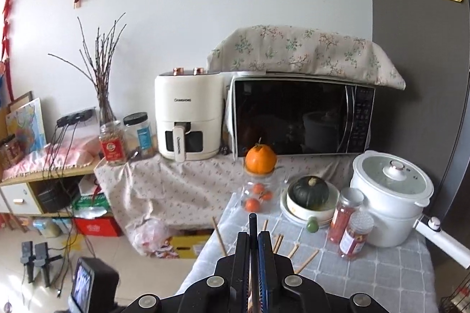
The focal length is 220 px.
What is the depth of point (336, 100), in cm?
60.4
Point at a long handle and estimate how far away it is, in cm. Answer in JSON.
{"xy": [429, 226], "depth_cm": 41.5}
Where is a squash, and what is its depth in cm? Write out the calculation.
Position in the image: (310, 192)
Edges: (293, 183), (327, 200)
Apparent size = √((327 − 293)² + (200 − 183)²) = 38 px
Physical size ≈ 10.4 cm
Distance = focal length × physical size / apparent size = 220 × 10.4 / 38 = 60.2 cm
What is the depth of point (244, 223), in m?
0.603
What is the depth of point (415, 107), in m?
0.601
